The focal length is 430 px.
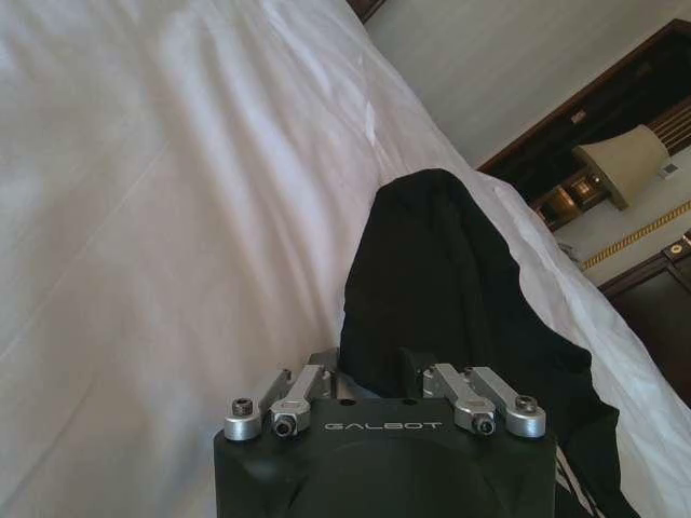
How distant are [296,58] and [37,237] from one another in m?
0.463

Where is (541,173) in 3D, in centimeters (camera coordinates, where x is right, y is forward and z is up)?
(158.5, 346.9, 74.9)

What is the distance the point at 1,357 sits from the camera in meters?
0.096

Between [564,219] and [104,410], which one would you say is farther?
[564,219]

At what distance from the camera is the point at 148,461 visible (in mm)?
110

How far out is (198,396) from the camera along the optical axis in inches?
5.20

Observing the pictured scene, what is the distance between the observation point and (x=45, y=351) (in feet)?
0.342

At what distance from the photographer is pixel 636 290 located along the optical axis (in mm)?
2028

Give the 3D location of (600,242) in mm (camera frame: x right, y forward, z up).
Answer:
(1412, 2360, 124)

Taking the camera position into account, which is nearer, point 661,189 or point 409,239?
point 409,239

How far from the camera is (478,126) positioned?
11.347 feet

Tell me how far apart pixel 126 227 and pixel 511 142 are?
3.745 metres

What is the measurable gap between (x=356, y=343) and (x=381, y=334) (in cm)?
2.4

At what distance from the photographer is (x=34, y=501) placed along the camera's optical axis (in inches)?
3.44

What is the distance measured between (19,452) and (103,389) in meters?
0.023

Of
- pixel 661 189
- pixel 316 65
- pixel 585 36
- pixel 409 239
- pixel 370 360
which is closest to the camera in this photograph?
pixel 370 360

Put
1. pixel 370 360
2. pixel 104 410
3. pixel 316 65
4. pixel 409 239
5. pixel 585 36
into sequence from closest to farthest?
1. pixel 104 410
2. pixel 370 360
3. pixel 409 239
4. pixel 316 65
5. pixel 585 36

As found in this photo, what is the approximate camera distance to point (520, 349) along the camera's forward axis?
1.445 ft

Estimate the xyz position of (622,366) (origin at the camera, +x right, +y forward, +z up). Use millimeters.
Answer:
(610, 938, -227)

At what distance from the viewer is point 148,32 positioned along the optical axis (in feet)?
0.836

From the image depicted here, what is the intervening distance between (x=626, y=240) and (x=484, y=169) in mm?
1503

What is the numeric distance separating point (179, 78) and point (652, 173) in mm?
2609

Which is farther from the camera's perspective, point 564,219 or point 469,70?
point 469,70
